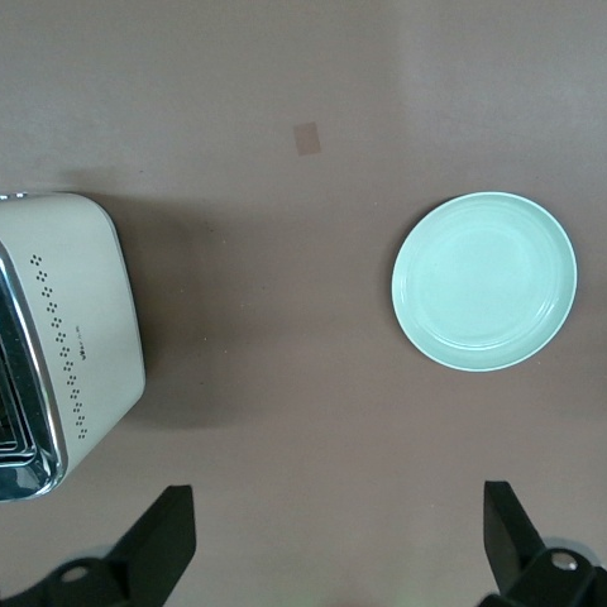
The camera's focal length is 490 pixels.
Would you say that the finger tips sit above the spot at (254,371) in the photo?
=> no
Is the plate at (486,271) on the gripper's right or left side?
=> right
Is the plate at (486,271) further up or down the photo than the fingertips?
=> up
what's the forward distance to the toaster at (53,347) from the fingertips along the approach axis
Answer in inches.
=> around 9.2in
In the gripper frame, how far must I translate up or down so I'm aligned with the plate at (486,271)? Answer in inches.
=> up by 2.8in
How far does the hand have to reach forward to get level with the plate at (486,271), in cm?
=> around 38.2cm
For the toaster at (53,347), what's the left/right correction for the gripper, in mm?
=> left by 251mm
